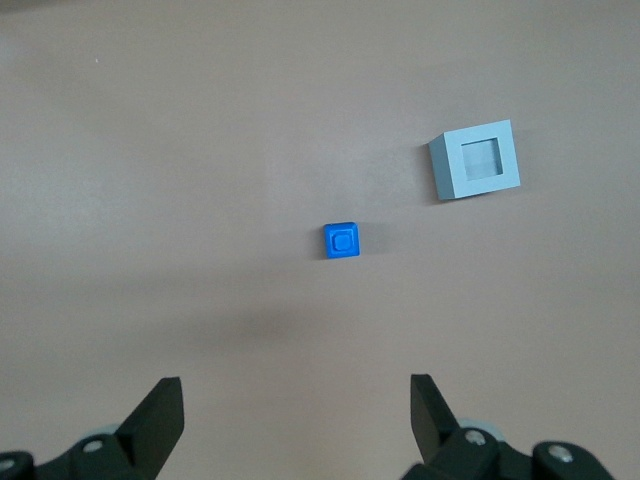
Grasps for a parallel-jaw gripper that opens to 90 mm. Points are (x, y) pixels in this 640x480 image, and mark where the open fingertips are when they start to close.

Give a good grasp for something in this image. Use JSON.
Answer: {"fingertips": [[319, 241], [364, 236]]}

